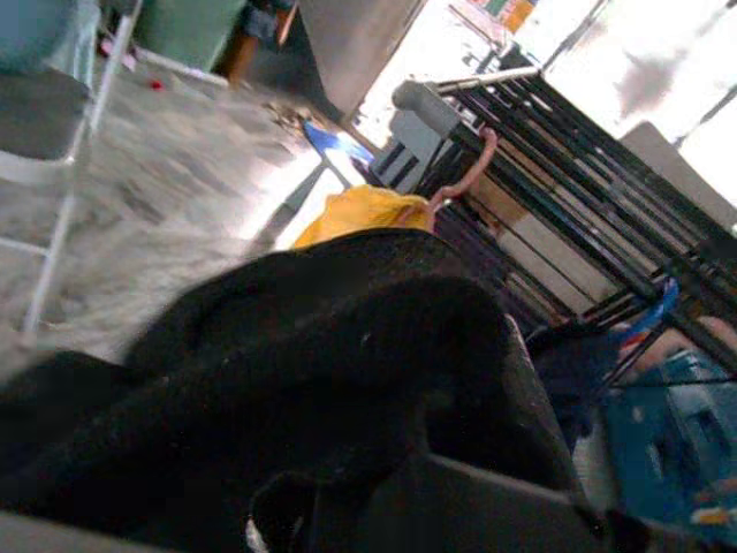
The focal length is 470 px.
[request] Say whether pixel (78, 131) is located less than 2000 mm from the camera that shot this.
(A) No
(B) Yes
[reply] B
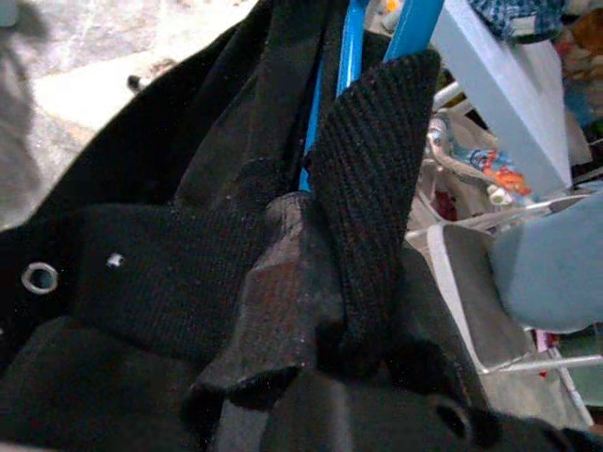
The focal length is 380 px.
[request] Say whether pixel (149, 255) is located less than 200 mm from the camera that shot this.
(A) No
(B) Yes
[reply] B
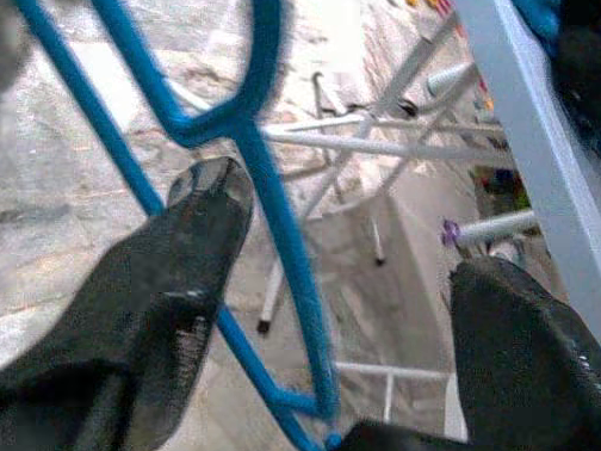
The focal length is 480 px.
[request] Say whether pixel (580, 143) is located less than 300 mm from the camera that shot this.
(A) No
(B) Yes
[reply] A
